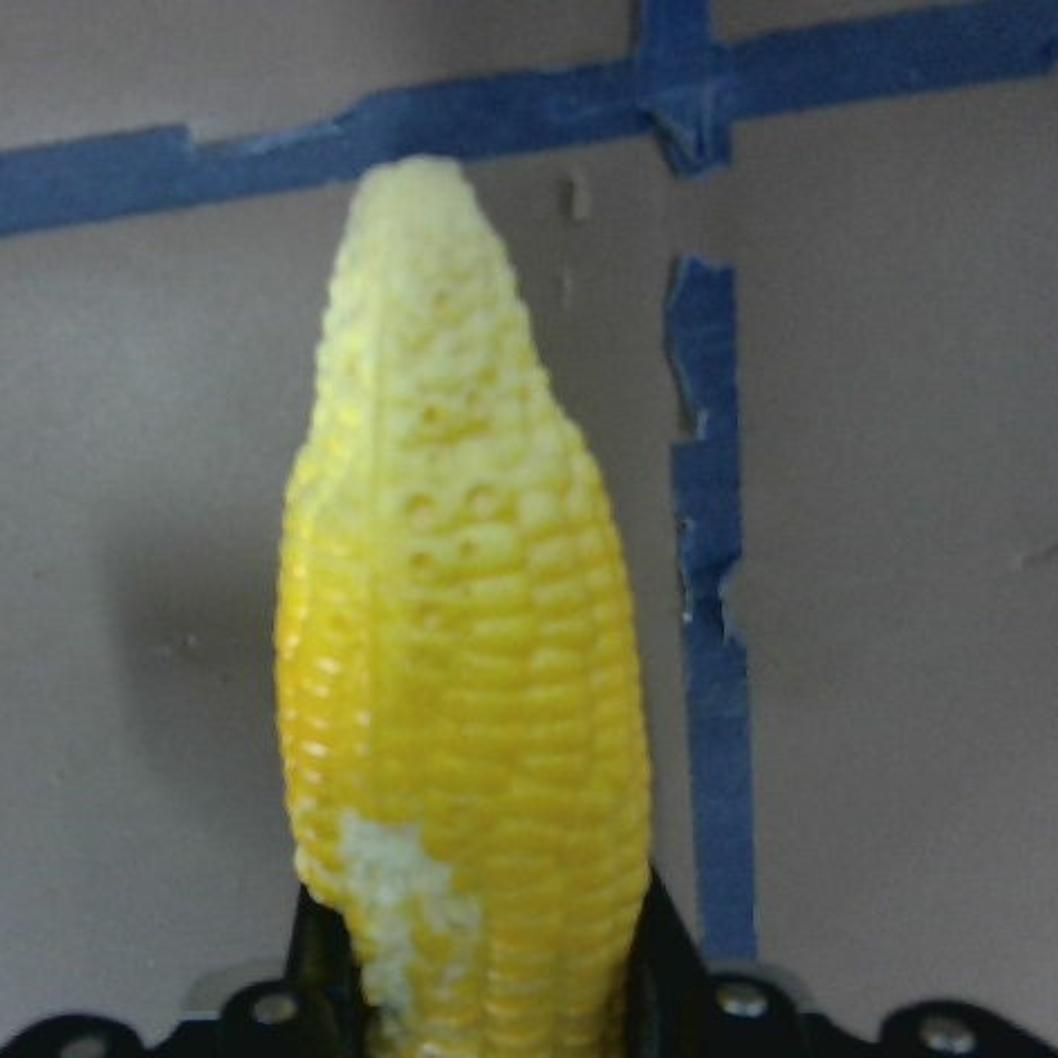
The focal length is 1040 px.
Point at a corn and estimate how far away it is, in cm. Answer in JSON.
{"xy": [465, 745], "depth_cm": 10.7}
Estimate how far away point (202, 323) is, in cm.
14.0
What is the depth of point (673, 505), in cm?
15.3
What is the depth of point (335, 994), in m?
0.114
